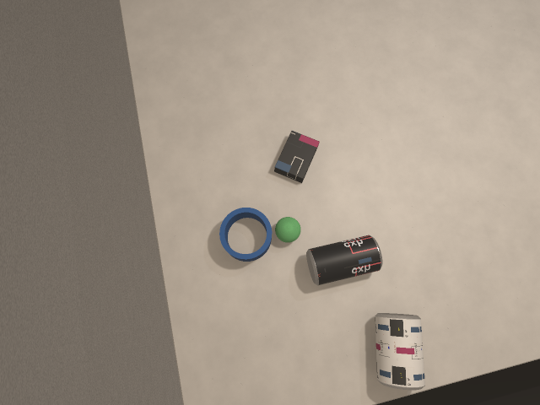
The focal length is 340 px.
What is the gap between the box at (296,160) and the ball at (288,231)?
approximately 8 cm

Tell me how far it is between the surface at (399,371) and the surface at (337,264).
approximately 19 cm

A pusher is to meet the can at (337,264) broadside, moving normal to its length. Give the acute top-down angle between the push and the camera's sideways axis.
approximately 75°

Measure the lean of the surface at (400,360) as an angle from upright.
approximately 71°

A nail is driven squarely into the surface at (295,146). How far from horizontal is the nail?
approximately 90°

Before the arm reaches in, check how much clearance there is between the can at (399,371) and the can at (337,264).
approximately 7 cm

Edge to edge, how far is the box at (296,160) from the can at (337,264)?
approximately 13 cm

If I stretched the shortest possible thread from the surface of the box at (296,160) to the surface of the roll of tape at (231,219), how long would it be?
approximately 10 cm

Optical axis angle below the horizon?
approximately 75°

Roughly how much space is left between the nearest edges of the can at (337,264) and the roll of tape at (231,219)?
approximately 7 cm

